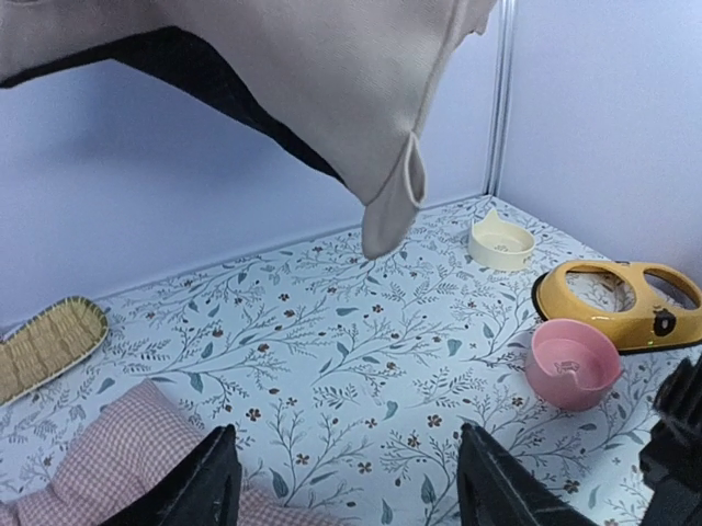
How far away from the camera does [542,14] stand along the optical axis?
25.03 inches

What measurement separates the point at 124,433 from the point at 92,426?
0.043m

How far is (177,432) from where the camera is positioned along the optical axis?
0.296 m

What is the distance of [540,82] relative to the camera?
2.349 feet

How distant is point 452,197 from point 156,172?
669mm

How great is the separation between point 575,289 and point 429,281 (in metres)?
0.261

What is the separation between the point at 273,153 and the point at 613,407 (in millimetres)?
638

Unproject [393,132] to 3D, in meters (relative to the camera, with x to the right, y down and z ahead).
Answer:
(0.014, -0.038, 0.108)

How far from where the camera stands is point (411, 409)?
38.6cm

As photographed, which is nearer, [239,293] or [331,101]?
[331,101]

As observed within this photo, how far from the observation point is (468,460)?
0.084m

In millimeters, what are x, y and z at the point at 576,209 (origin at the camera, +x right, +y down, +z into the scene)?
(517, -109, 735)

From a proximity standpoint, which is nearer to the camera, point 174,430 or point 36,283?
point 174,430

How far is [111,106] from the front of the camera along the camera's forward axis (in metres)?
0.453

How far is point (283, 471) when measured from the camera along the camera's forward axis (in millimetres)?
322

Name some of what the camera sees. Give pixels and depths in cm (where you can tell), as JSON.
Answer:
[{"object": "yellow feeder", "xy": [625, 302]}, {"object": "pink bowl", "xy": [573, 362], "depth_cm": 41.4}]

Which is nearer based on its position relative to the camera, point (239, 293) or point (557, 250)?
point (239, 293)

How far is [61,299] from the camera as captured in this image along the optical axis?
53.0 centimetres
